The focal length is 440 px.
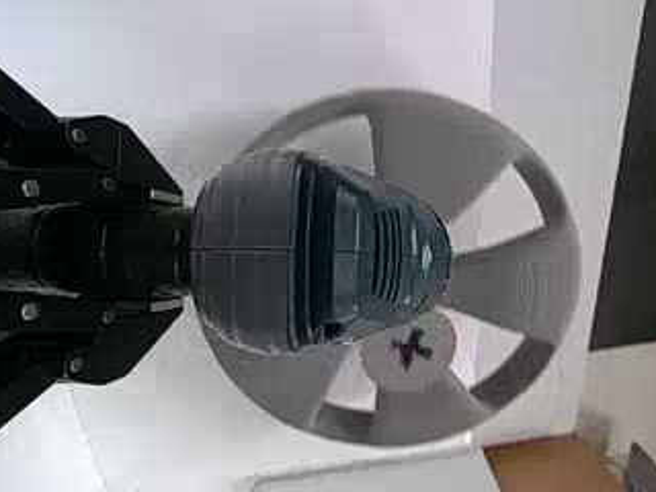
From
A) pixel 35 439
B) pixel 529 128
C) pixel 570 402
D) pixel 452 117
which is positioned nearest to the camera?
pixel 452 117

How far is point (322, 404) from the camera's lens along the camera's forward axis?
39.3cm

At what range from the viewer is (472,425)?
35.9 centimetres

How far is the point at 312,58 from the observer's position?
1.137 feet

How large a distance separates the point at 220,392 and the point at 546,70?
0.920 meters

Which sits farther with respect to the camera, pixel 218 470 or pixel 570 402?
pixel 570 402

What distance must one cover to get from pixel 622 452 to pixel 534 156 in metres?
1.657

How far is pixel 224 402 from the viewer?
44.5 cm

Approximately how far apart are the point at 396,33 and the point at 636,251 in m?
1.129

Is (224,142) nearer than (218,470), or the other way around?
(224,142)

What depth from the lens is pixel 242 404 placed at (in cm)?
44.7

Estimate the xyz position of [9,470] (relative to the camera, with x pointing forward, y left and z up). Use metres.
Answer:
(0.425, 0.292, -0.207)

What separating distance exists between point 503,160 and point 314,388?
0.230 m

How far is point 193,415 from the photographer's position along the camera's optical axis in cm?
44.6

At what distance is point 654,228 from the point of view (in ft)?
3.665

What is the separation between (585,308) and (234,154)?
43.95 inches

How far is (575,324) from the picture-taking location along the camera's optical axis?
3.785ft

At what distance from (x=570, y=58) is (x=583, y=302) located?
61.9 centimetres

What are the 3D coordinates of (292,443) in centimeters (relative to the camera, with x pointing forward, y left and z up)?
(46.9, 3.7, -20.9)

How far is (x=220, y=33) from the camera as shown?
33.7 centimetres

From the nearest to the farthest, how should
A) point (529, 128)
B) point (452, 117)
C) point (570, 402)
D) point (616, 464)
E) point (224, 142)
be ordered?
point (452, 117) → point (224, 142) → point (529, 128) → point (570, 402) → point (616, 464)

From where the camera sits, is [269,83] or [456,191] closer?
[456,191]

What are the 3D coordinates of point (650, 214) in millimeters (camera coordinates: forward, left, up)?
(1099, -849, 84)
